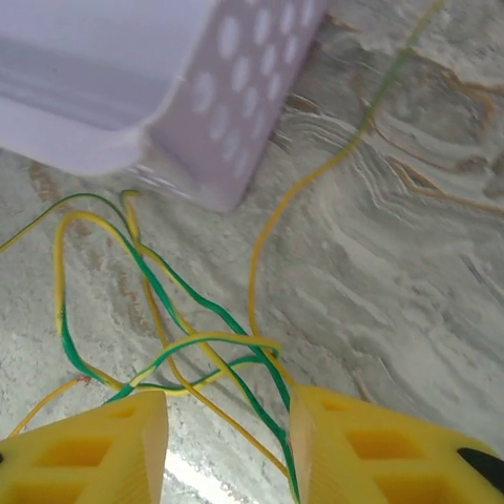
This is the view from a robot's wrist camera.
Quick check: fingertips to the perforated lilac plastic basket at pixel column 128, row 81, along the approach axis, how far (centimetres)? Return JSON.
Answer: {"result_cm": 13.1}
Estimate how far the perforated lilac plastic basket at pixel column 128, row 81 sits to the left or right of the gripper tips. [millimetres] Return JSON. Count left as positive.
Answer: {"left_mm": 44}
